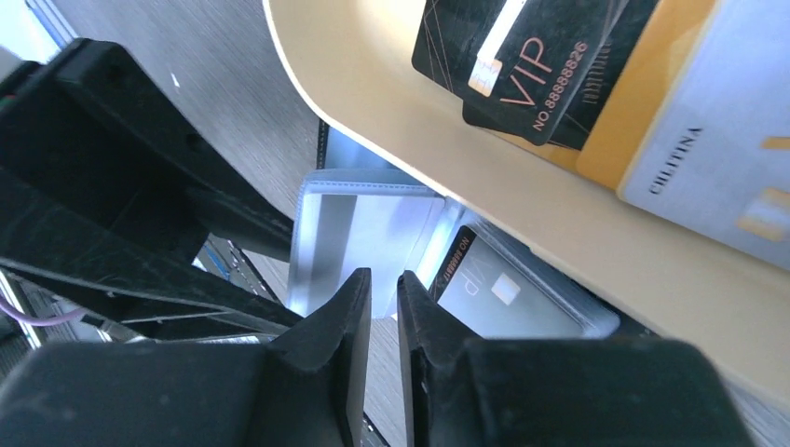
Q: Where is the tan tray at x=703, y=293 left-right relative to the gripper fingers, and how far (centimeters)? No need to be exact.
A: right: 7
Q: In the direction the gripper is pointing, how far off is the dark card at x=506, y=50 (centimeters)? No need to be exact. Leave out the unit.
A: 3
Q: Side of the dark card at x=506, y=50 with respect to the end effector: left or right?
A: right
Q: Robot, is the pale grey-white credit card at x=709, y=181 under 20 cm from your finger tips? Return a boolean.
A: true
